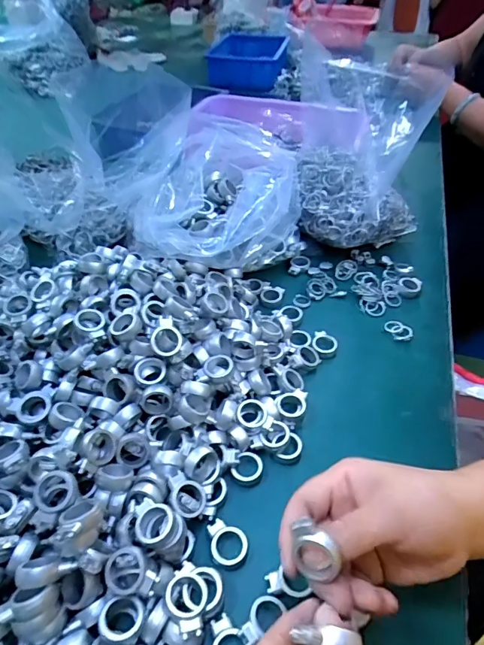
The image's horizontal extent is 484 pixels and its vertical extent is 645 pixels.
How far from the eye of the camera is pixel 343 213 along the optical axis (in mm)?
510

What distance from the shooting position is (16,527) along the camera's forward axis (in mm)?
274

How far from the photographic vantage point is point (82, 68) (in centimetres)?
102.9

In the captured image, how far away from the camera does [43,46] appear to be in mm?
1002

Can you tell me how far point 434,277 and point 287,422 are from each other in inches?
11.16

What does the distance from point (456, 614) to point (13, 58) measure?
1.253 metres

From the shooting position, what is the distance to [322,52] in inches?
41.17

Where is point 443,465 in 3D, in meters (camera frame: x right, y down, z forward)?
(0.171, 0.121, 0.357)

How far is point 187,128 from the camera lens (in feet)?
1.668

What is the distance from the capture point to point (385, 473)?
10.16 inches

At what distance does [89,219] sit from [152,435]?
306 mm

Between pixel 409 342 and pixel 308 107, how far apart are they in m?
0.499

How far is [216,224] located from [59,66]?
853 millimetres

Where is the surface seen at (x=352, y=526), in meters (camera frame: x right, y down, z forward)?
(0.061, 0.113, 0.234)

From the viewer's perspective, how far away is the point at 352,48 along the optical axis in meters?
1.095

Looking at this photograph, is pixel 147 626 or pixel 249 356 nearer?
pixel 147 626

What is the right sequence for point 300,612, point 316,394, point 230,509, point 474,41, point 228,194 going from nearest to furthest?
1. point 300,612
2. point 230,509
3. point 316,394
4. point 228,194
5. point 474,41

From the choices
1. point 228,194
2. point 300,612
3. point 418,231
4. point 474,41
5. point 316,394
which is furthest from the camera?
point 474,41

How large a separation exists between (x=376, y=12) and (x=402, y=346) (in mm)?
908

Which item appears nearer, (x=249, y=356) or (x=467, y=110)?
(x=249, y=356)

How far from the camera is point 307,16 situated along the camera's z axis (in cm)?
109.2

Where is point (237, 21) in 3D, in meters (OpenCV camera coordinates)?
(-0.013, -0.820, 1.150)

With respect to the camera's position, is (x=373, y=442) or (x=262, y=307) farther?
(x=262, y=307)
